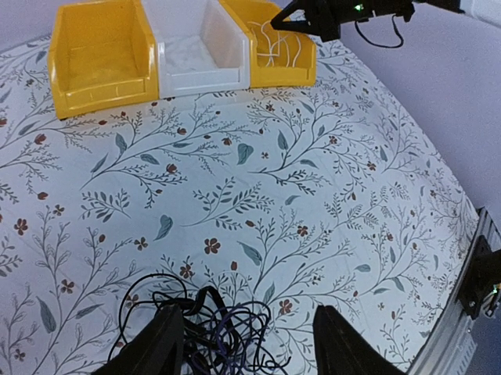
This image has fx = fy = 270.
Q: Does the white bin at <202, 47> show up to the right of the hand in the frame?
A: No
Q: To reach the yellow bin at <102, 62>, which way would the white bin at <202, 47> need to slide across the image, right or left?
A: Left
Q: Does the gripper undershoot the yellow bin at <102, 62> with its fingertips when it advances 100 mm in its pointing direction?
A: Yes
Q: Will moving the gripper forward by 700 mm undershoot the white bin at <202, 47> at the fingertips?
A: No
